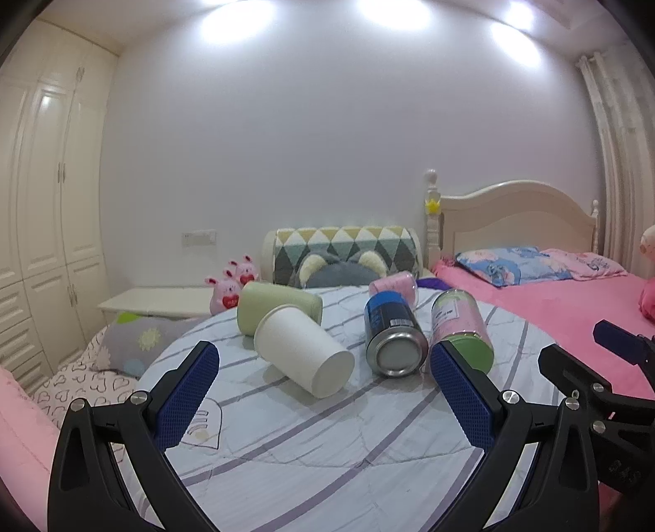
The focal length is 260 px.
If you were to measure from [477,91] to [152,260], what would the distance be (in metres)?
2.31

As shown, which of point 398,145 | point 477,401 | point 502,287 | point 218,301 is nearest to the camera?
point 477,401

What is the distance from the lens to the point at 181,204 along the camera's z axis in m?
1.29

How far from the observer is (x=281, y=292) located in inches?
13.06

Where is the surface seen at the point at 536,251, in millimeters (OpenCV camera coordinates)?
(1289, -93, 1183)

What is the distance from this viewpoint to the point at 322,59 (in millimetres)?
1082

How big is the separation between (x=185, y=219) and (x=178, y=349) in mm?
1250

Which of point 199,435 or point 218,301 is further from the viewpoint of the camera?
point 218,301

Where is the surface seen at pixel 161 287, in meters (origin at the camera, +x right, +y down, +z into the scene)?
(-1.079, 0.141, 1.418)

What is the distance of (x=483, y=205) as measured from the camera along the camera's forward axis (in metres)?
1.23

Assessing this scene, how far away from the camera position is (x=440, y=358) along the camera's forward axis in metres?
0.10

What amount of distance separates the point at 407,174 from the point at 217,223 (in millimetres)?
1059

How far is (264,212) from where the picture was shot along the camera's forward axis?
1.30m

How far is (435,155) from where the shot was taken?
47.49 inches

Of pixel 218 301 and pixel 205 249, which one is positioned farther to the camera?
pixel 205 249

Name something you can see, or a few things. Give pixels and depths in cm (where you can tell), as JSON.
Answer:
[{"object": "white side table", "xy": [154, 300], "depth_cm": 120.1}, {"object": "blue can", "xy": [392, 333], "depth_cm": 23.7}, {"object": "white paper cup", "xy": [301, 355], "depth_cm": 21.5}, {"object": "small pink cup", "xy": [392, 284]}, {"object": "pale green cup", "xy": [266, 300], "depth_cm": 32.2}, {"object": "striped round table", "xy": [311, 443], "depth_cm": 16.1}]

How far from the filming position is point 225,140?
3.936 ft

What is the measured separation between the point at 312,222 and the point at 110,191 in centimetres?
146.7
